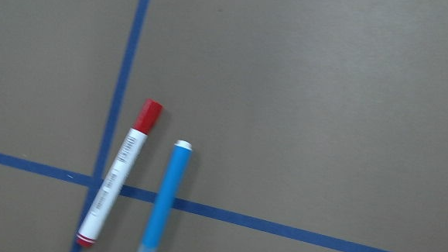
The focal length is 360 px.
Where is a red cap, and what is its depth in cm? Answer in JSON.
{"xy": [152, 109], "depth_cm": 31.9}
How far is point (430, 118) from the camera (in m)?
0.315
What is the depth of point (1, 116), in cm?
34.4
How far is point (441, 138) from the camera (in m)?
0.313
